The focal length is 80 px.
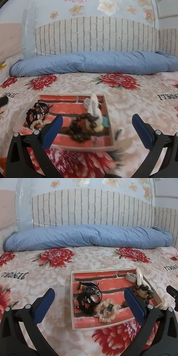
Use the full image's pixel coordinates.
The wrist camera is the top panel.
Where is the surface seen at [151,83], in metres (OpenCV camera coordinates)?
(0.451, -0.039, 0.491)

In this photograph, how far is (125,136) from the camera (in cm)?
21.0

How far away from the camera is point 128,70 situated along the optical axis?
62.2 centimetres

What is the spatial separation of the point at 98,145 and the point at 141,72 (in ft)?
2.186

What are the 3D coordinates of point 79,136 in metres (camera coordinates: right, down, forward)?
(-0.029, 0.132, 0.208)

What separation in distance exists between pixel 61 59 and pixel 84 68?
0.219 meters

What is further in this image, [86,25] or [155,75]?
[86,25]

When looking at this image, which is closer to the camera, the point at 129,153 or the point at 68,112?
the point at 129,153

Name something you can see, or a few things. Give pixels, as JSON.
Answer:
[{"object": "brown bead bracelet", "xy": [77, 131]}]

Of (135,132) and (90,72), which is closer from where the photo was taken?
(135,132)

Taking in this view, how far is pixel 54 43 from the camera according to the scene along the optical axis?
95.6 centimetres

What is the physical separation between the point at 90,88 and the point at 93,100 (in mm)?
183

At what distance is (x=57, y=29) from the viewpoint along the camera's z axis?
33.90 inches

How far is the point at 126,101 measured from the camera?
1.112 ft

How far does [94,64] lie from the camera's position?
0.647 metres

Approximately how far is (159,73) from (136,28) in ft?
2.287

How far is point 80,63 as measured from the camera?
658 mm

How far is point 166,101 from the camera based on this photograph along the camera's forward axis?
308mm
